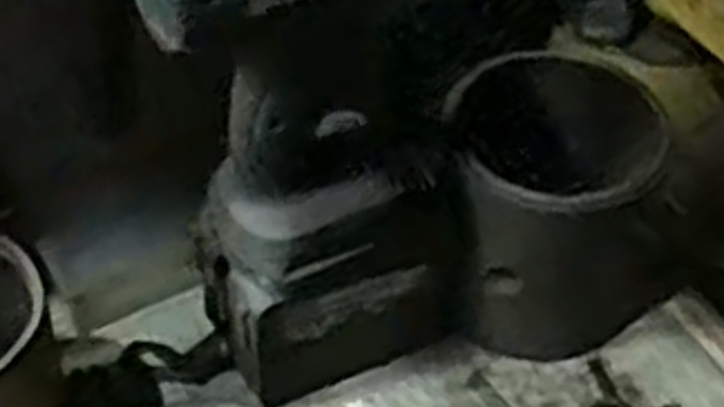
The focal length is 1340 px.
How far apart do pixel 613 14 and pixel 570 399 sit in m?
1.165

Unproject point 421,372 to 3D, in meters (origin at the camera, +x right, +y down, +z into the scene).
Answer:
(0.031, 0.089, 0.709)

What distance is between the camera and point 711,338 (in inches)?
28.75

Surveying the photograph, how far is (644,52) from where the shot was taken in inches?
69.57

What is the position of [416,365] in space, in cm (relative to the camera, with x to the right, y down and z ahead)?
(2.9, 8.6, 71.2)

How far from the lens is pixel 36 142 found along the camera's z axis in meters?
0.664

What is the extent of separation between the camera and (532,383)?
2.322 feet

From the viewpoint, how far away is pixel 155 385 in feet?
2.260

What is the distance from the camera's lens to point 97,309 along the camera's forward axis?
2.331ft

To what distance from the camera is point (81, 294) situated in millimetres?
705

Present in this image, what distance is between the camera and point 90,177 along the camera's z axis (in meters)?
0.682

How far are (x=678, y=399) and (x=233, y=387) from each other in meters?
0.230

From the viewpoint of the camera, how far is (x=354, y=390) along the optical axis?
700 millimetres

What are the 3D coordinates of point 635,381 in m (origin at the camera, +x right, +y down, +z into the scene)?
(0.144, 0.093, 0.710)

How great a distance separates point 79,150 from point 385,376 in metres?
0.197
